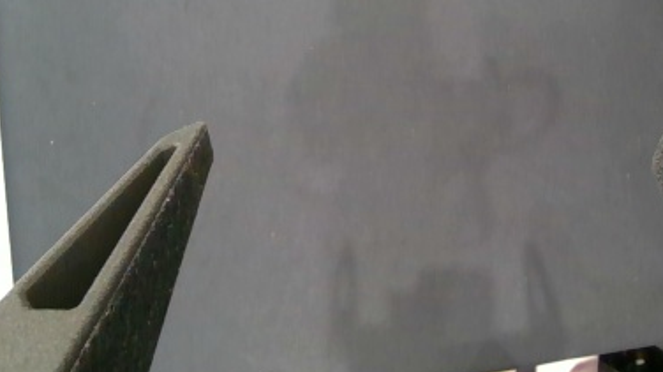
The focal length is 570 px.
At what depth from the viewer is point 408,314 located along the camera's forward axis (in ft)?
1.108

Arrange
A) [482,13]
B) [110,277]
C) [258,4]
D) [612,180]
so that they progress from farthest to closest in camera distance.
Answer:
[258,4] → [482,13] → [612,180] → [110,277]

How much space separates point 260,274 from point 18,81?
0.208m

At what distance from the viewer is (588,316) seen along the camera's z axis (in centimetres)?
31.9

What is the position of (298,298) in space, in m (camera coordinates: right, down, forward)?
(-0.019, 0.067, 0.350)

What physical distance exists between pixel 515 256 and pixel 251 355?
0.168 meters

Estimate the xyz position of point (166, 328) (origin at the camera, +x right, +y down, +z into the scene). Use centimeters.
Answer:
(-9.9, 8.6, 36.2)

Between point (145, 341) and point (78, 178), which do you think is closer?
point (145, 341)

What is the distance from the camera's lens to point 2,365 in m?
0.073

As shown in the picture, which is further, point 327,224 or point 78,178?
point 78,178

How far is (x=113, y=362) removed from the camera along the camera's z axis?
8.4 centimetres

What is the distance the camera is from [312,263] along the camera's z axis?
13.80 inches

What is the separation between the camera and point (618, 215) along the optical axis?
0.320 meters

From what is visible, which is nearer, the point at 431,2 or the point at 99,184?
the point at 431,2

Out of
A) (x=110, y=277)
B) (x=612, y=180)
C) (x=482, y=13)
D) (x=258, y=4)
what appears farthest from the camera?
(x=258, y=4)

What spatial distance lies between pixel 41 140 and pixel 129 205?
1.067 ft

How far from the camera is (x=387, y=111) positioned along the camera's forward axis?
350 millimetres

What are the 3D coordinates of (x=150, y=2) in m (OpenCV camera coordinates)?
(-0.118, -0.121, 0.383)

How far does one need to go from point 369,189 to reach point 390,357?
9.9cm

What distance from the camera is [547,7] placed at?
338 mm

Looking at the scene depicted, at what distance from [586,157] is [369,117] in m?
0.132

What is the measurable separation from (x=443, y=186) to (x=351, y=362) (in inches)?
4.62

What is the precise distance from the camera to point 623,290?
316 millimetres
